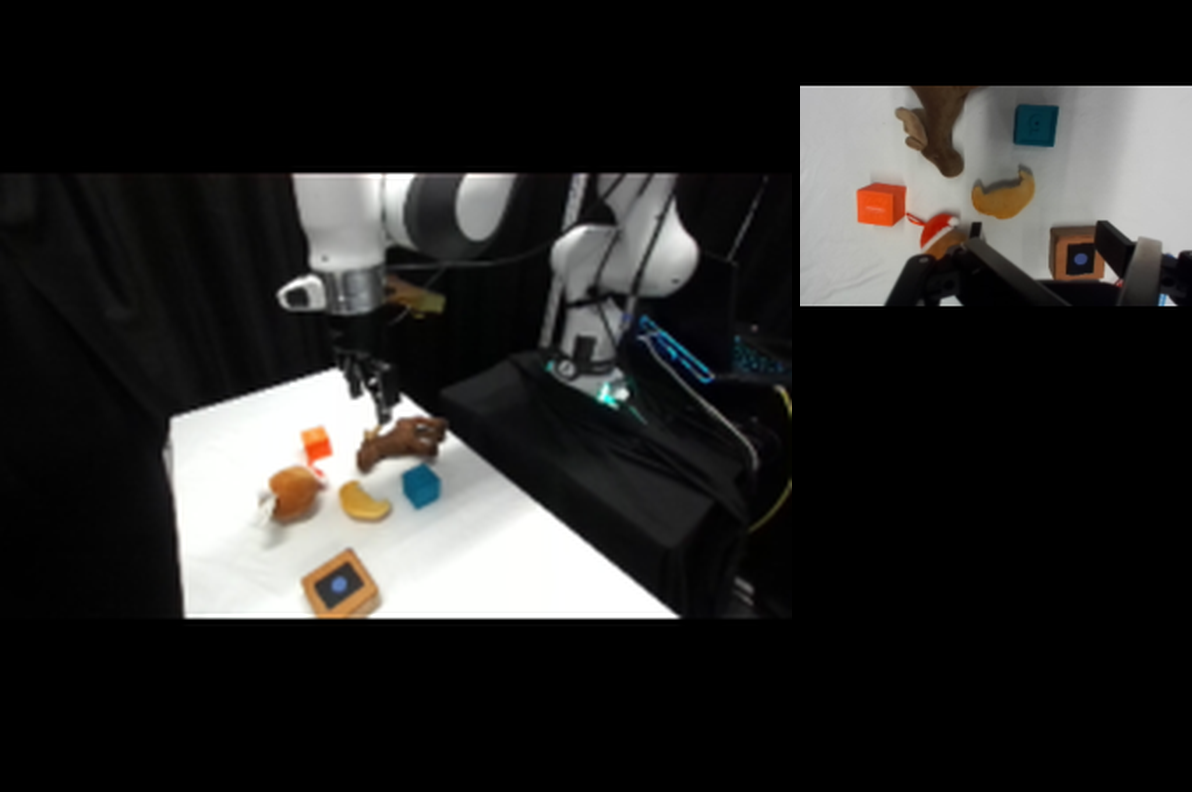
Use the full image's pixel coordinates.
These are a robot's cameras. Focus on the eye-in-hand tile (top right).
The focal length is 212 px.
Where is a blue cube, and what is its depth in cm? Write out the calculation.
Location: (1037, 125)
Edges: (1014, 124), (1056, 126)
Apparent size = sqrt((1056 - 1014)^2 + (126 - 124)^2) = 42 px
Real size: about 6.0 cm
Depth = focal length * real size / apparent size = 212 * 6.0 / 42 = 30.3 cm
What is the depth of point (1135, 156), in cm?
36.4
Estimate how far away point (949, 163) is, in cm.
31.5
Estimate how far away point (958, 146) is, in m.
0.355
